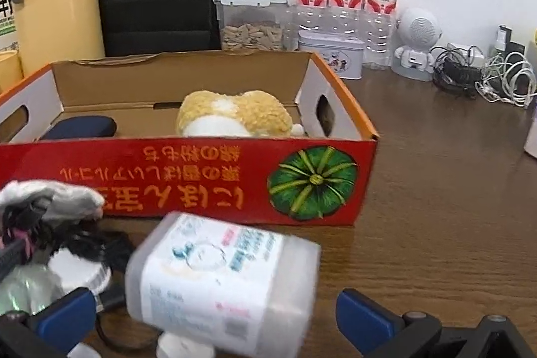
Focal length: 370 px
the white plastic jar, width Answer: I'd say 8.4 cm.
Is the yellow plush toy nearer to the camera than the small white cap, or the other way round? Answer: That would be the small white cap.
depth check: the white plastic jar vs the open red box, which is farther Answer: The open red box is farther.
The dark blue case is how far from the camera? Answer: About 34.8 cm.
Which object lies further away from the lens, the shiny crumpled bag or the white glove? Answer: I think the white glove.
